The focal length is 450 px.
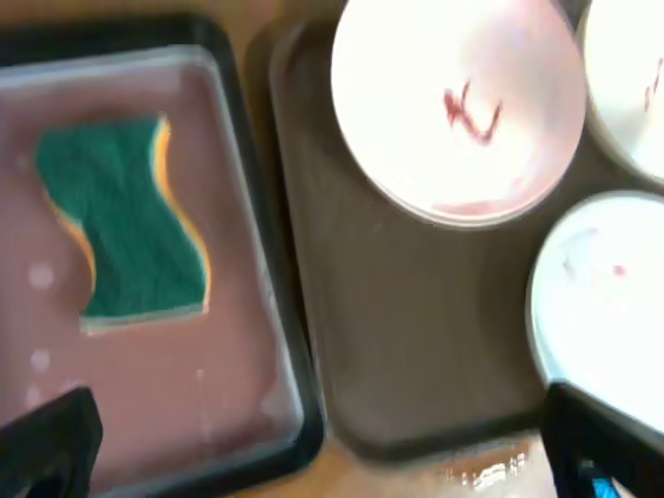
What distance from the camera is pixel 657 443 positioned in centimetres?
6.9

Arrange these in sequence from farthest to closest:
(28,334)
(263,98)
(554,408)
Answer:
(263,98)
(28,334)
(554,408)

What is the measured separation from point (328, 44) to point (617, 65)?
22.9 centimetres

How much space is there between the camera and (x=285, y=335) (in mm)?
279

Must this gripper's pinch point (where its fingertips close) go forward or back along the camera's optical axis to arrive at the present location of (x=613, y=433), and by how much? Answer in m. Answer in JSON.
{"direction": "back", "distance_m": 0.020}

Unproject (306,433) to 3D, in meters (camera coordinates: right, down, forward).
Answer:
(-0.016, 0.113, 0.274)

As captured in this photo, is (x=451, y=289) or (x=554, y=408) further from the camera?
(x=451, y=289)

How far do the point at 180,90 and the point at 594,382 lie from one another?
33.7 centimetres

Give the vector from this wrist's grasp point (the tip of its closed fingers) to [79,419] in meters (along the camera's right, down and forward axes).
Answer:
(-0.047, 0.000, -0.008)

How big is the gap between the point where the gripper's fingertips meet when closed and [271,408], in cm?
19.1

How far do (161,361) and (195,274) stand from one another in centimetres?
5.9

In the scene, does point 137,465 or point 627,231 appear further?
point 627,231

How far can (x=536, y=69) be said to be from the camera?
1.091 feet

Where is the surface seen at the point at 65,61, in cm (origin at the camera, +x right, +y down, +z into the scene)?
(-16.2, -11.4, 26.8)

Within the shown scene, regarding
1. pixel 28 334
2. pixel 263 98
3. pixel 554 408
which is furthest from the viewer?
pixel 263 98

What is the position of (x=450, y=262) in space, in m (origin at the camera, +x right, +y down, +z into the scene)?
(0.082, 0.009, 0.314)

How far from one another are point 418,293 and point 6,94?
0.284 m

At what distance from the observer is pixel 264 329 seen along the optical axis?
0.909 feet

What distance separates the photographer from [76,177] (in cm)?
24.0

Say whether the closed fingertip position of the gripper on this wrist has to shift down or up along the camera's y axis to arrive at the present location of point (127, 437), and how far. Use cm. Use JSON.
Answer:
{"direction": "down", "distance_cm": 7.3}

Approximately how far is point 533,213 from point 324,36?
19.8cm

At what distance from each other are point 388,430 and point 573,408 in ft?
0.729

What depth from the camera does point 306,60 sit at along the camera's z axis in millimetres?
311

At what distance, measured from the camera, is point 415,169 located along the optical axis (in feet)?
1.010

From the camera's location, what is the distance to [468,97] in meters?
0.325

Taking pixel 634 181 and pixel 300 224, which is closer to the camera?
pixel 300 224

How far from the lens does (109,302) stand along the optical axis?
237 millimetres
